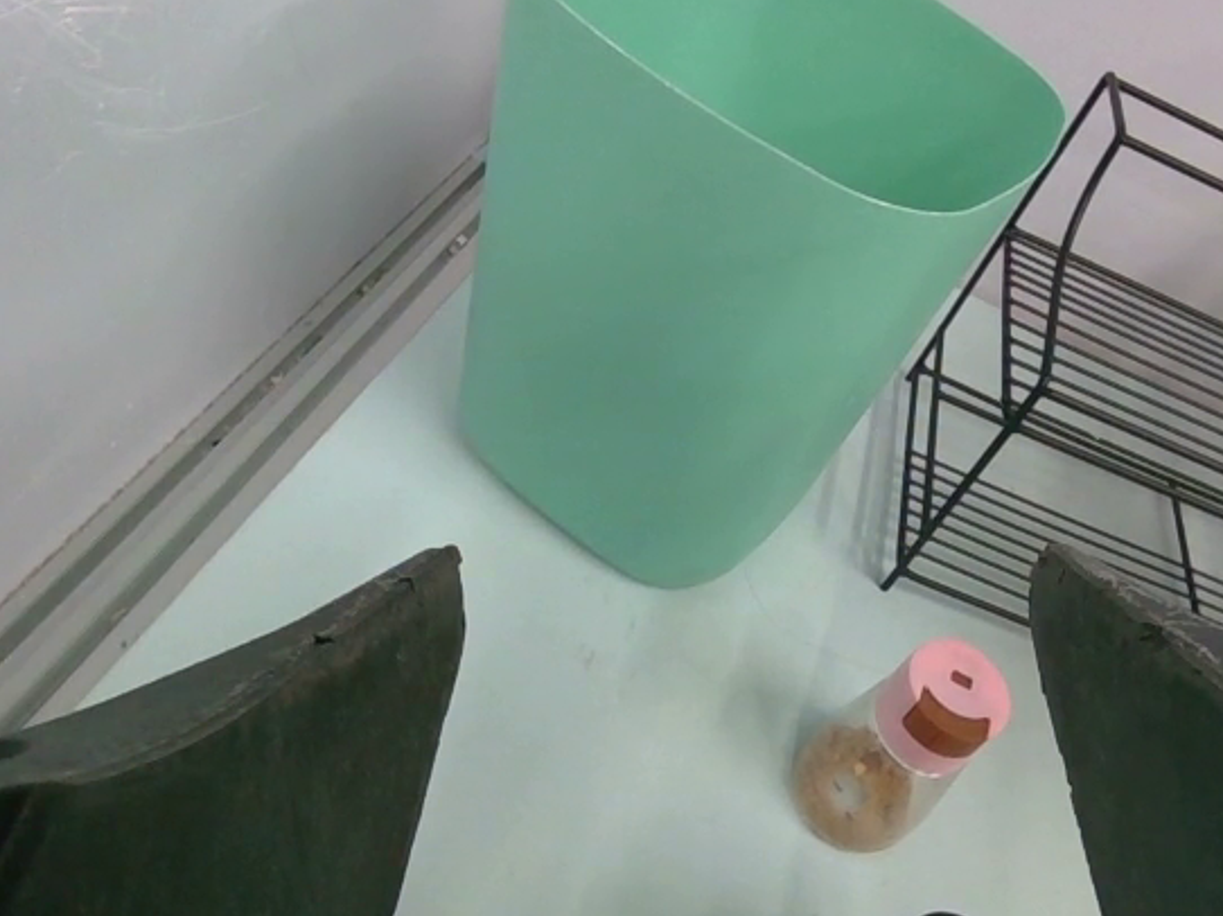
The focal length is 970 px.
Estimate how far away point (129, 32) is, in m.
0.359
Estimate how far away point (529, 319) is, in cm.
42.5
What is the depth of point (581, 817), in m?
0.413
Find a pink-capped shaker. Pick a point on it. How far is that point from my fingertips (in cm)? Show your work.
Where the fingertips would meet: at (746, 577), depth ~ 14.9 cm
Pink-capped shaker: at (878, 765), depth ~ 40.9 cm
Forward = object depth - fingertip depth = 40.9 - 14.9 = 26.0 cm
Right of the fingertips ~ 5.3 cm
Down from the fingertips ~ 11.3 cm
Straight-line distance = sqrt(forward**2 + right**2 + down**2) = sqrt(26.0**2 + 5.3**2 + 11.3**2) = 28.8 cm
